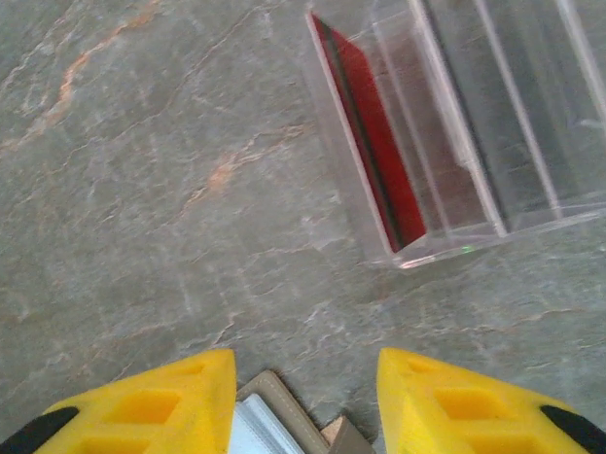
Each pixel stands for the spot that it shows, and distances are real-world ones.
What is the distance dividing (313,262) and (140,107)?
0.128m

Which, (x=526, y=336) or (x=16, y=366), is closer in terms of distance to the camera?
(x=526, y=336)

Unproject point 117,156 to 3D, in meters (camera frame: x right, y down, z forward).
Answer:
(-0.105, -0.040, 0.213)

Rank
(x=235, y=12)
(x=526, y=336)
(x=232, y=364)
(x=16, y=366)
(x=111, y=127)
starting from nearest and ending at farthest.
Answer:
(x=232, y=364)
(x=526, y=336)
(x=235, y=12)
(x=111, y=127)
(x=16, y=366)

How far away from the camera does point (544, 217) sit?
0.158 metres

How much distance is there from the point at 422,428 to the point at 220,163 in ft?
0.532

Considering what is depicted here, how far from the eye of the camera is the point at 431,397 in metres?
0.068

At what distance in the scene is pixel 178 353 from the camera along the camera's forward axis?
0.682 feet

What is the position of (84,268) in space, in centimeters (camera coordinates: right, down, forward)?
(-12.9, 2.5, 22.2)

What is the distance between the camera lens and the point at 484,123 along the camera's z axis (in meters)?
0.162

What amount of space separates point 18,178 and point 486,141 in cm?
26.4

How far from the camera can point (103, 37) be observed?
0.212 meters

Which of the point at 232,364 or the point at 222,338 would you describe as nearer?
the point at 232,364

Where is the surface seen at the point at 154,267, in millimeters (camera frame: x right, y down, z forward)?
(-82, 22, 210)

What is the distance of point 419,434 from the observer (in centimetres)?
6.3

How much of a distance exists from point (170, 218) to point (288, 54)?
10.4 centimetres

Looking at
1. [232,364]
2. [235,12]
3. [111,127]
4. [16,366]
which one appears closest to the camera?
[232,364]

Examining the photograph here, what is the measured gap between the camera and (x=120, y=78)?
21.0cm

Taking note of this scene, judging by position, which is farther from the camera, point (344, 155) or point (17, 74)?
point (17, 74)

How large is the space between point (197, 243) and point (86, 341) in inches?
3.80

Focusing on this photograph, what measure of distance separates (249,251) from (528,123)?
5.47 inches

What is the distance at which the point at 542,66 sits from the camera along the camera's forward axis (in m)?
0.155

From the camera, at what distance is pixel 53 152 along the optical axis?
0.225m
